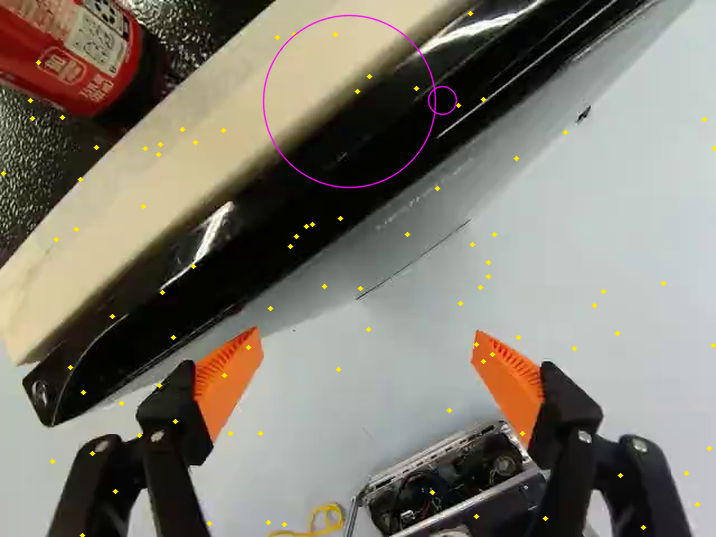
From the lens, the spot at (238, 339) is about 159 mm away.
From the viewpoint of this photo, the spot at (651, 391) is 790 mm away.
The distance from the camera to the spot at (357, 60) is 112 mm.
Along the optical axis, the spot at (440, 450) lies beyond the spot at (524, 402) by 680 mm.
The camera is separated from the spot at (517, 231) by 865 mm.
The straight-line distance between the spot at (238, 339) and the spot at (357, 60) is 155 mm.
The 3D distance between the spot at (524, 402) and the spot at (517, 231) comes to 872 mm.
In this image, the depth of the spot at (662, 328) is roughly 792 mm.
